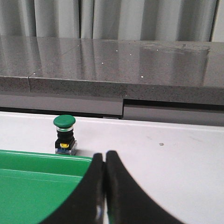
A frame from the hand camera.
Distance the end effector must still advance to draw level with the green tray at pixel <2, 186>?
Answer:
Around 19.2 centimeters
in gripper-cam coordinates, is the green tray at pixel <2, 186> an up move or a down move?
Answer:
Down
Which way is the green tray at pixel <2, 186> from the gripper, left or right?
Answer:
Left
